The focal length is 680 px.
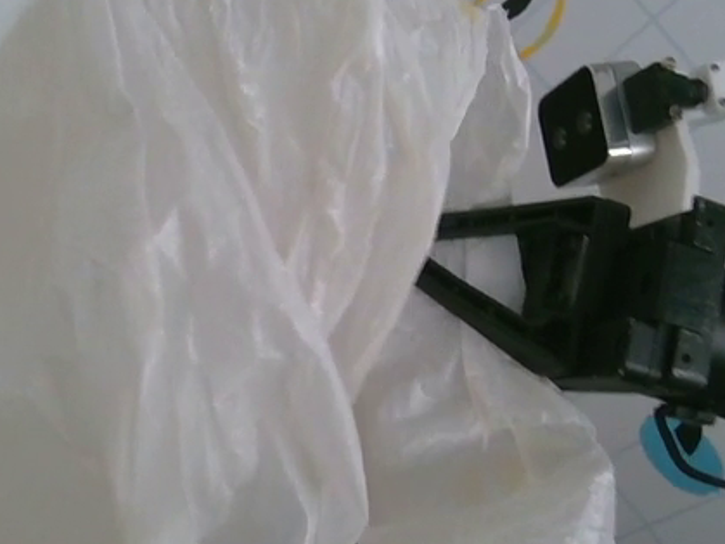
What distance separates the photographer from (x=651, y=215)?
268 mm

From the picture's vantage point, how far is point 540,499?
165 millimetres

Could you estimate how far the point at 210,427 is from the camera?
0.09 m

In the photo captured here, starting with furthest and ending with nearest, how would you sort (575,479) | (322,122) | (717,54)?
1. (717,54)
2. (575,479)
3. (322,122)

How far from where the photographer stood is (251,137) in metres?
0.14

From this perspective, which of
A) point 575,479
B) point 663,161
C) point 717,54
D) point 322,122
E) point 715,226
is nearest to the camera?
point 322,122

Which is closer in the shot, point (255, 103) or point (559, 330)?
point (255, 103)

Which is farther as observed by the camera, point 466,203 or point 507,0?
point 507,0

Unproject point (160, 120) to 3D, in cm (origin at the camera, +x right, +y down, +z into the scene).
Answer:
(-3.9, -2.9, 12.9)

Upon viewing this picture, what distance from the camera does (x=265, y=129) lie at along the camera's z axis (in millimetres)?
139

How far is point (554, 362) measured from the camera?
0.25 meters

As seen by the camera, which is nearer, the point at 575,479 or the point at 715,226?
the point at 575,479

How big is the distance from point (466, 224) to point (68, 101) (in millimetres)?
169

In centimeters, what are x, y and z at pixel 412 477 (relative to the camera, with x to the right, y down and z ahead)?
(1.2, 5.2, 17.0)

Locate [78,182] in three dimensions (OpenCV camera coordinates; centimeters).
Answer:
(-5.6, -1.8, 13.0)

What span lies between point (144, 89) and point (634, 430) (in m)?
0.58

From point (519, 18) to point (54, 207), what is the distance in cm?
51.9

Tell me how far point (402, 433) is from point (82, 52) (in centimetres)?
11.5

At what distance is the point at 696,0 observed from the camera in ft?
1.73

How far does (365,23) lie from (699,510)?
607 millimetres

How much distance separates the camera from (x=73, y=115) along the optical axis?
0.14 m

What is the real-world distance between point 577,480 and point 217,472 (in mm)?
111

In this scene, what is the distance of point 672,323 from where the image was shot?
0.754ft
